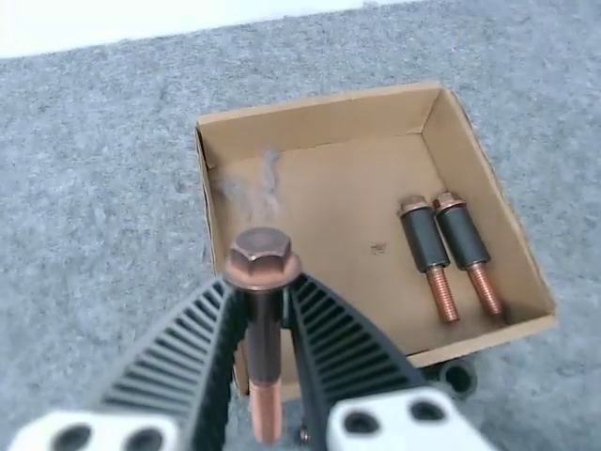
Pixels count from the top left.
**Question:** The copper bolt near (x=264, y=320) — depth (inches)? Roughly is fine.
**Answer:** 5 inches

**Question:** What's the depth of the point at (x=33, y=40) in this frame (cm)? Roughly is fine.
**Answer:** 31 centimeters

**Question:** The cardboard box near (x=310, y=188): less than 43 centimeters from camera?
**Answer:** Yes

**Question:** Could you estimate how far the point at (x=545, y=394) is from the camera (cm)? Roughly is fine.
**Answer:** 21 centimeters

